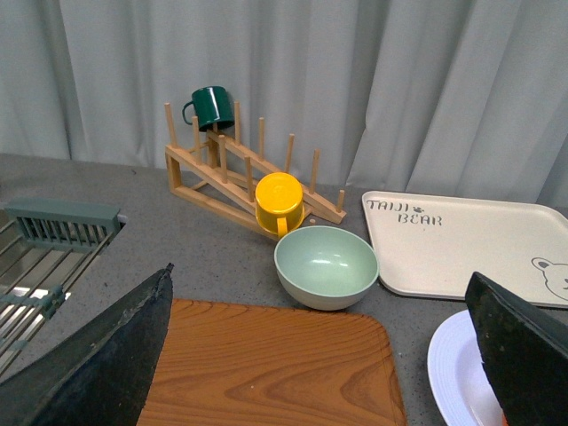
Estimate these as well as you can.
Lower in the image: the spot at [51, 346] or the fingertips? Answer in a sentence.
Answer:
The spot at [51, 346] is lower in the image.
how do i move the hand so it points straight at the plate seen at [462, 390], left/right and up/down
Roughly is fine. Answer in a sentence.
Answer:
Slide 17 centimetres to the right and 27 centimetres down.
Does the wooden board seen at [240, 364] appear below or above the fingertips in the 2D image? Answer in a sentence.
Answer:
In the 2D image, the wooden board seen at [240, 364] is below the fingertips.
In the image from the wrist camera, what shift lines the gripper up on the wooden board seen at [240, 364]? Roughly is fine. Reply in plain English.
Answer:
Needs 6 centimetres to the left and 26 centimetres down to point at the wooden board seen at [240, 364].
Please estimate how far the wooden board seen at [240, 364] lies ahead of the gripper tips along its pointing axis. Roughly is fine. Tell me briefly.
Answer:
Close to 17 centimetres.
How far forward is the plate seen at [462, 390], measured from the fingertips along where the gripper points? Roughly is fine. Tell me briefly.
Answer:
Looks like 14 centimetres.
